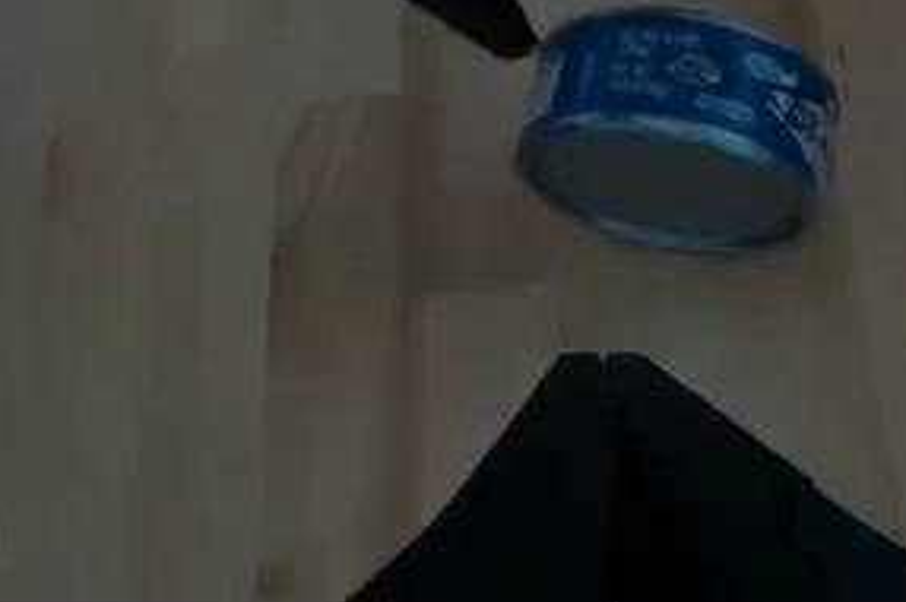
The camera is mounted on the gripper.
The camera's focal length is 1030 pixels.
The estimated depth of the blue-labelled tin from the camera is 24.5 centimeters.
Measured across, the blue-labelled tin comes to 7.6 centimeters.
